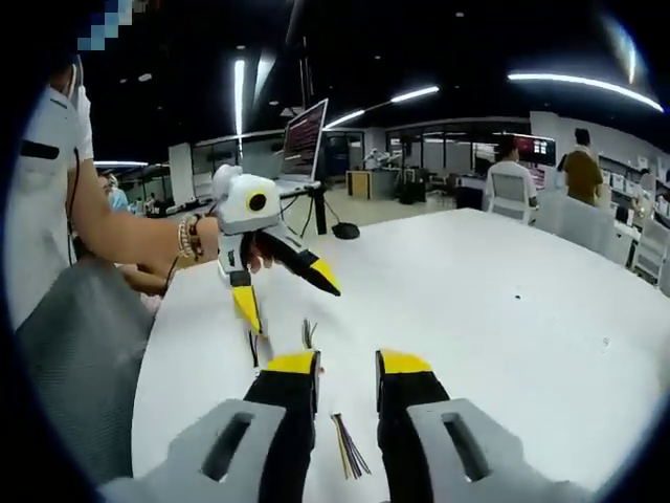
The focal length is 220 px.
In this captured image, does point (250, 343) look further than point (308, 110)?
No

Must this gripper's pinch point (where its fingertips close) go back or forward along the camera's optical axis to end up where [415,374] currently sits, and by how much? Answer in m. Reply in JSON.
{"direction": "back", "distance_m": 0.047}

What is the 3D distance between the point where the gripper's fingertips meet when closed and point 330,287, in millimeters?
129

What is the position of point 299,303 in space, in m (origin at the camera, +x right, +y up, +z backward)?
(-0.067, -0.076, -0.341)

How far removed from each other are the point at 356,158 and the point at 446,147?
2356 millimetres

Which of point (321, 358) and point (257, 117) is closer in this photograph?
point (321, 358)

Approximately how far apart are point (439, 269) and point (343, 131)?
5832mm

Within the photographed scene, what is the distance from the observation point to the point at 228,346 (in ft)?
0.819

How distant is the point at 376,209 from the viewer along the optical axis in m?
4.098

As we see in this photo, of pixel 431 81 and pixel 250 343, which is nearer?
pixel 250 343

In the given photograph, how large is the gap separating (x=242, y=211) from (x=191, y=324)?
21.7 centimetres

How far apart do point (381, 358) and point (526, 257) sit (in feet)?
1.838

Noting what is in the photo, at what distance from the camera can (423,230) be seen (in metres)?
0.648

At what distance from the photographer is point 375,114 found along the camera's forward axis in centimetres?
499.9

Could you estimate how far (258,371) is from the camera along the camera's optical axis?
0.706 ft

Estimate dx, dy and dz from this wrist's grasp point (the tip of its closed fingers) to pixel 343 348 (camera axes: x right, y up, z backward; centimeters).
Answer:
(-0.9, -5.6, -12.2)

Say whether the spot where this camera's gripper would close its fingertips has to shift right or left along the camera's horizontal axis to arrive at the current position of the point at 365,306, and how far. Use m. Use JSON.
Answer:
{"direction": "right", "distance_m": 0.024}

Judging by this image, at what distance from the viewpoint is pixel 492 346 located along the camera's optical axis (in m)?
0.215

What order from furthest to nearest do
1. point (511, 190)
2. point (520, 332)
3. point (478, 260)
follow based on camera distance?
point (511, 190), point (478, 260), point (520, 332)

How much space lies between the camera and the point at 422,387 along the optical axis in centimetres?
7.2

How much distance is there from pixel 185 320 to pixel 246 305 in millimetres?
193

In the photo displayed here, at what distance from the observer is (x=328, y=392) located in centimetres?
19.2

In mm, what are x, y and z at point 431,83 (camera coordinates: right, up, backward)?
(1886, 3618, -3327)

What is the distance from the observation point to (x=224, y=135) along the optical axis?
16.231ft

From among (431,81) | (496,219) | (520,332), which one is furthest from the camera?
(431,81)

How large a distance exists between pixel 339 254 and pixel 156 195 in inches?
253.61

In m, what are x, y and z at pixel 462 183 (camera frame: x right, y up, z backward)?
(2.360, 1.401, -3.742)
